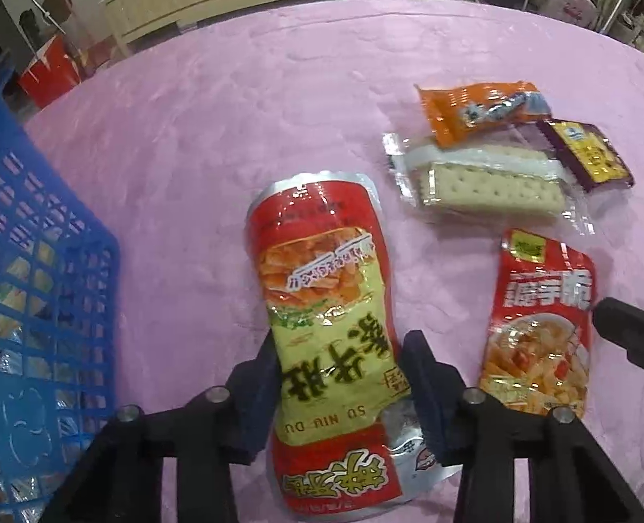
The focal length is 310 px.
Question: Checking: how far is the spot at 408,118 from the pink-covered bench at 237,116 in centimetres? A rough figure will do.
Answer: 11 centimetres

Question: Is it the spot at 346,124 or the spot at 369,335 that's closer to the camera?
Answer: The spot at 369,335

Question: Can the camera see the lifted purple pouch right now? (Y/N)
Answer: N

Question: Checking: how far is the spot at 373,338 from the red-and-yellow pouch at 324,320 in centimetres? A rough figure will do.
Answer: 2 centimetres

